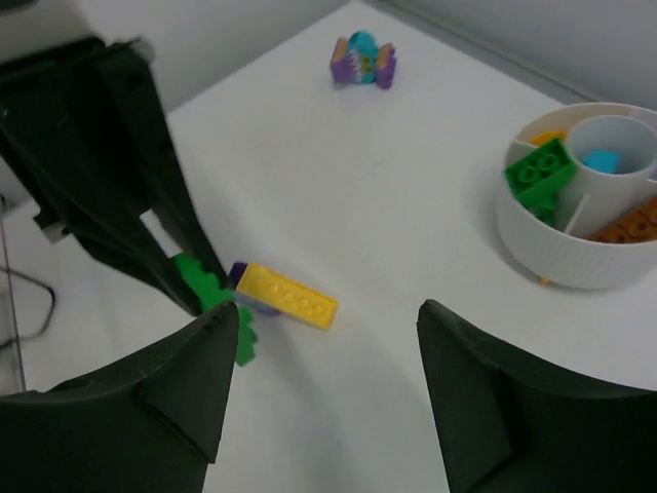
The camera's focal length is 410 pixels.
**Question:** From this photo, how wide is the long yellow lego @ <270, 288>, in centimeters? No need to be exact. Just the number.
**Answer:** 3

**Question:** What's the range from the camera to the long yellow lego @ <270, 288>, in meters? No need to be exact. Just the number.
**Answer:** 0.39

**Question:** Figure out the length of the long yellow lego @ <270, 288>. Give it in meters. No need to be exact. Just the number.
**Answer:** 0.10

